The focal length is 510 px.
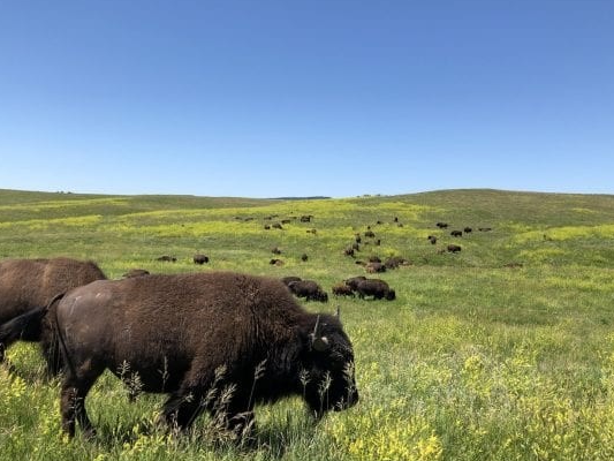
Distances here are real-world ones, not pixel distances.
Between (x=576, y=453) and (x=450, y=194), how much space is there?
77.5m

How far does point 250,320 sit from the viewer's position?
5.33m

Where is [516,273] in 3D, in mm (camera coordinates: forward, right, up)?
(29084, 12050, -2491)

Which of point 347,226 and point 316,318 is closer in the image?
point 316,318

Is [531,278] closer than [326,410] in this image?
No

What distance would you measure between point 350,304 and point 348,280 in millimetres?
2623

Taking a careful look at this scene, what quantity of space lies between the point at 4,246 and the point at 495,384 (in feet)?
122

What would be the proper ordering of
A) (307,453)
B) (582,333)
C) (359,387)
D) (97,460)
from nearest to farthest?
(97,460)
(307,453)
(359,387)
(582,333)

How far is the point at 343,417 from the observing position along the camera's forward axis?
524 cm

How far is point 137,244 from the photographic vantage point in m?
38.8

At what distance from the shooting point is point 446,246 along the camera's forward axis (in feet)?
123

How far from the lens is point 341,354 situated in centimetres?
560

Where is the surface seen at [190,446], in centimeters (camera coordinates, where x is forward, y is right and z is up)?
(429, -98, -183)

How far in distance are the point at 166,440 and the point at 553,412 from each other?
3768mm

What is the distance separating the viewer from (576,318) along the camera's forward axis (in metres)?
18.7

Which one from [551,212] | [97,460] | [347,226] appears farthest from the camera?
[551,212]

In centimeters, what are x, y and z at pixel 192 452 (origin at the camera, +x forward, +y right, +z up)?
(415, -93, -181)

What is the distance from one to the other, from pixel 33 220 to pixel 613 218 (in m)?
66.5

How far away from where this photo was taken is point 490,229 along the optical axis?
156 ft

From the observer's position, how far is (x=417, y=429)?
4361mm

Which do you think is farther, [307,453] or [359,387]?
[359,387]

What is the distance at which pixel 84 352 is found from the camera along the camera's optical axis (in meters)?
5.15

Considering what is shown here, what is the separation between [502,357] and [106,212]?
71.3m
